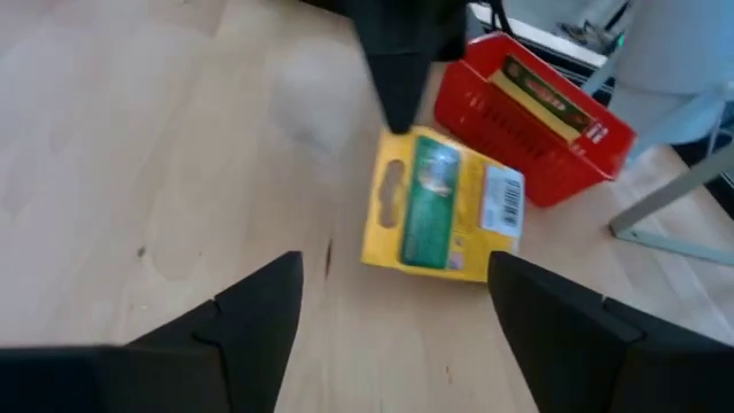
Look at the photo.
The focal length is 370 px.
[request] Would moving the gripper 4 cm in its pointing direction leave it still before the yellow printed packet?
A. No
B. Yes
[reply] B
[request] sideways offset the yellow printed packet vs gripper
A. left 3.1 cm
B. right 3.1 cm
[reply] B
